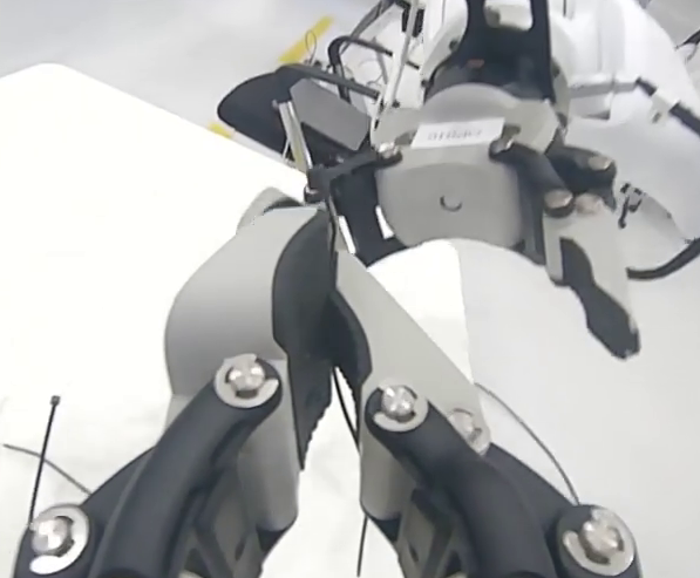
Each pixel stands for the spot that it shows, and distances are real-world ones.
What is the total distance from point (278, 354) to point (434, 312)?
0.534 m

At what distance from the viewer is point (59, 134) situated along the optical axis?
570 millimetres

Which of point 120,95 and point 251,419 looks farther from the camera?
point 120,95

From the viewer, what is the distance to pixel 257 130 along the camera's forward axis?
118.5cm

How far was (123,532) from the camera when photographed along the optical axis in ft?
0.227

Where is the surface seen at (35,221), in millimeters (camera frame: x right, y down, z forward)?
(-266, -57, 457)

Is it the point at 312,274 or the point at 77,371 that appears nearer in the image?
the point at 312,274

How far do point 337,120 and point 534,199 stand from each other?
3.798ft

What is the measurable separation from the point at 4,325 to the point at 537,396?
159.8 cm

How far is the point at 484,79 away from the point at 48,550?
8.99 inches

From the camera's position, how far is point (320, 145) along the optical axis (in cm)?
119.8

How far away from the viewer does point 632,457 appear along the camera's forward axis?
167.5 cm

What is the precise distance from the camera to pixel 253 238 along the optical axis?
0.107 m

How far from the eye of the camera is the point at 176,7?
3202 mm

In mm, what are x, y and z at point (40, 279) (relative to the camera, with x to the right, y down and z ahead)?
(-235, -6, 411)

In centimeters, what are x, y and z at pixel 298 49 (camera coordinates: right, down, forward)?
(-31.5, -148.5, 338.6)

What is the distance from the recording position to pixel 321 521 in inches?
14.53

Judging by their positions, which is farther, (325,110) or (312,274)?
(325,110)

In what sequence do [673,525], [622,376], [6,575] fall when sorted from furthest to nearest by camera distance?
[622,376] → [673,525] → [6,575]

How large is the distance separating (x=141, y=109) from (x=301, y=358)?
684 mm

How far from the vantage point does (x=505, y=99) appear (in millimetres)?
221

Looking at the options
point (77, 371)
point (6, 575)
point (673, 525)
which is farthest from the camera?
point (673, 525)

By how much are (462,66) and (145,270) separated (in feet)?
1.080
